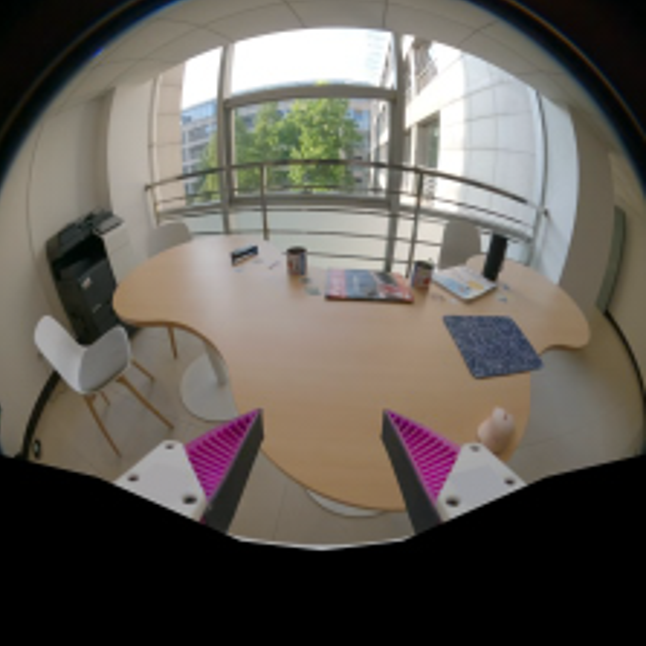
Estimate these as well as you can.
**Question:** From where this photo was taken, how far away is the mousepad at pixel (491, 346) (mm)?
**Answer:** 595

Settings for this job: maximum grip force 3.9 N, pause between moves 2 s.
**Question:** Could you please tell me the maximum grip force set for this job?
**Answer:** 3.9 N

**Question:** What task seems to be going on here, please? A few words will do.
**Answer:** Unclear; perhaps approaching items on a table

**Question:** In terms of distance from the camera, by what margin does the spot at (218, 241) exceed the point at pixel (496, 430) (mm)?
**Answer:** 900

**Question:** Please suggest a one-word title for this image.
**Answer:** Office

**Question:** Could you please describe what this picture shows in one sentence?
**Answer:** A two-fingered gripper with magenta pads faces a curved wooden table holding mugs, a book or magazine, a dark blue mat and other small items, with white chairs around it, a black printer to the left and a large window behind.

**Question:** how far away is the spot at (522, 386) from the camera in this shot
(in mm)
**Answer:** 474

